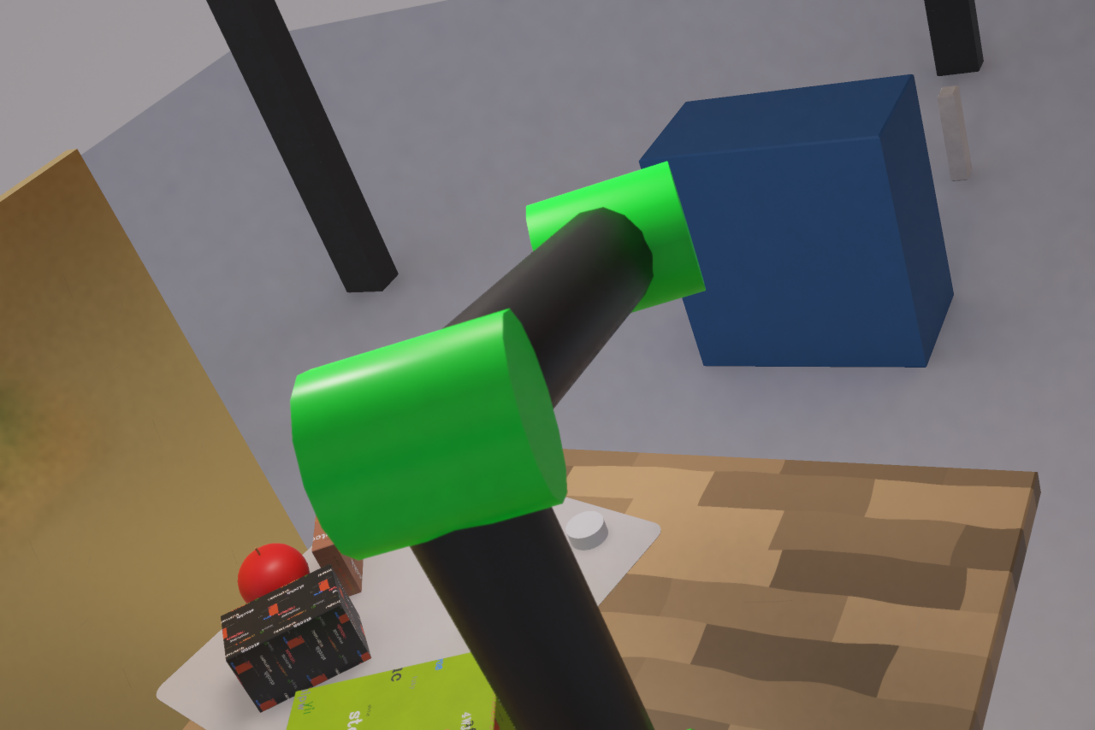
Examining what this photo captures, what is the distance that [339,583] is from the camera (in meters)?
1.237

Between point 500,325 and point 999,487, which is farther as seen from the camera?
point 999,487

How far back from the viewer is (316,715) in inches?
42.47

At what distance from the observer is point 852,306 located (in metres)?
2.492

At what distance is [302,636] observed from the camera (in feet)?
3.868

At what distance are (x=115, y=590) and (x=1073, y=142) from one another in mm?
2535

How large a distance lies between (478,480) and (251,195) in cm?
441.1

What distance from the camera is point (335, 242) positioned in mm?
3613

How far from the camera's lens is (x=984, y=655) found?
981 millimetres

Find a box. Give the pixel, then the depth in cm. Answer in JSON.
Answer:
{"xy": [293, 638], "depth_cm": 117.7}

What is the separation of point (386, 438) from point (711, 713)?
0.563m

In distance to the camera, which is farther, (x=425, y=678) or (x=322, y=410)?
(x=425, y=678)

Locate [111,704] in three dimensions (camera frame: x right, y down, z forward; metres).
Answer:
(-0.542, 0.423, 1.530)

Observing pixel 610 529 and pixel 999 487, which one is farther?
pixel 610 529

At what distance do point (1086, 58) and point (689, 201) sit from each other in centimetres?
158.8

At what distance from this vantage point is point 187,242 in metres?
4.569

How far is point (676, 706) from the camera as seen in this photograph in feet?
3.415

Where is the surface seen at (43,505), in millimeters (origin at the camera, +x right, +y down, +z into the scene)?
(-593, 166, 1448)
